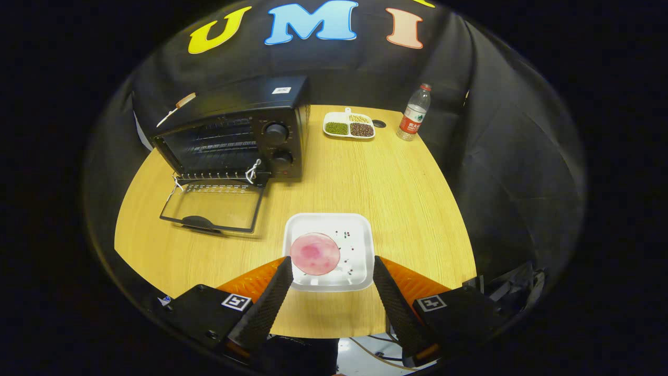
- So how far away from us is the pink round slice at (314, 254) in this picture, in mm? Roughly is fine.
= 257
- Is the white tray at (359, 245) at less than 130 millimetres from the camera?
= no
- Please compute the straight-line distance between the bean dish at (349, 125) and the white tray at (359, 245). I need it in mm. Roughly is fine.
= 420
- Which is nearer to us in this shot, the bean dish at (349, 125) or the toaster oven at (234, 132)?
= toaster oven
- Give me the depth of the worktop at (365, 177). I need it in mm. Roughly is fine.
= 394
